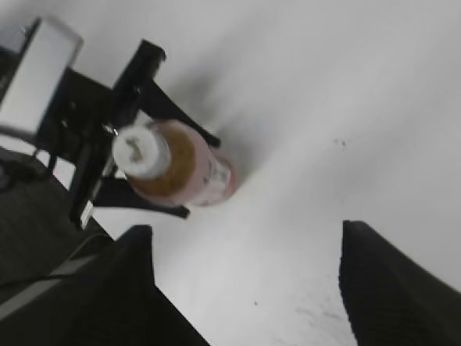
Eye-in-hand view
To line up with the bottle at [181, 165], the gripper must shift left.
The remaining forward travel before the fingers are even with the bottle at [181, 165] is 143 mm.
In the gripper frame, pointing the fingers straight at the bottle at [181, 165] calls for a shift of 43 mm left and 31 mm down.
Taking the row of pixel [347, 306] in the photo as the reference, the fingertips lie above it.
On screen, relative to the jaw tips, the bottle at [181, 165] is higher.
